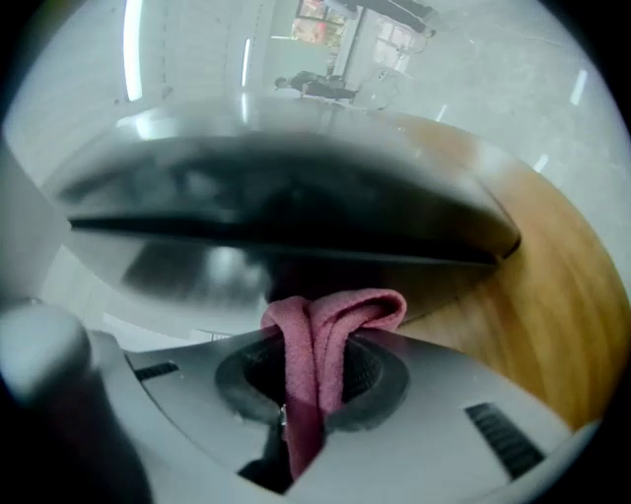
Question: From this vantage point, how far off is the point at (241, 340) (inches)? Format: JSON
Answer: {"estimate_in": 2.7}

